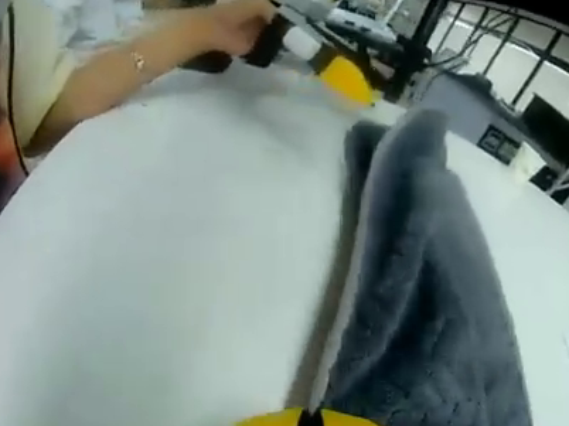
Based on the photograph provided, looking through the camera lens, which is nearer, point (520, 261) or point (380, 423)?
point (380, 423)

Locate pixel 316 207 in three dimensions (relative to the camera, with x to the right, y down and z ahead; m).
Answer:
(0.025, -0.005, 0.233)

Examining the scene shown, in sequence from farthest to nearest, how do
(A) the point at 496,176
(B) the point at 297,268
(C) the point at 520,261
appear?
1. (A) the point at 496,176
2. (C) the point at 520,261
3. (B) the point at 297,268

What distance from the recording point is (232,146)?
0.873 feet

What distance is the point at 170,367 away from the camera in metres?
0.121

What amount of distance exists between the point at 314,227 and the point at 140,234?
4.72 inches

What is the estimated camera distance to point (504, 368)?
0.159m

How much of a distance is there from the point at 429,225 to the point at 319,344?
15.3cm

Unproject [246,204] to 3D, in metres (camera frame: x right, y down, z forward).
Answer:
(-0.027, -0.006, 0.215)

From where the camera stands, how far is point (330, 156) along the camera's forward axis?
0.981ft

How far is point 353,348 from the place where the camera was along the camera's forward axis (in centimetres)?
14.8

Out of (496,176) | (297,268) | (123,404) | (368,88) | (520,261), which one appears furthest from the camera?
(496,176)

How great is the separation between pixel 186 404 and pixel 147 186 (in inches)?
6.00

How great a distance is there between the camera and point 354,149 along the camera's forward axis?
0.314 m

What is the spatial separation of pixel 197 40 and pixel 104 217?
222mm

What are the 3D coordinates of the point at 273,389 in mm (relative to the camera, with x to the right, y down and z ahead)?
(-6, 84, 126)

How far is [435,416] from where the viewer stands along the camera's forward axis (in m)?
0.124

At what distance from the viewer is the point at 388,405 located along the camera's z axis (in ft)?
0.405

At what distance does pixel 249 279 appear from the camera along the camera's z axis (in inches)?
6.68

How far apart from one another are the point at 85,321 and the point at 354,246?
18.0cm

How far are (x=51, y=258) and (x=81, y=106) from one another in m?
0.192

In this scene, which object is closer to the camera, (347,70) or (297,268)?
(297,268)
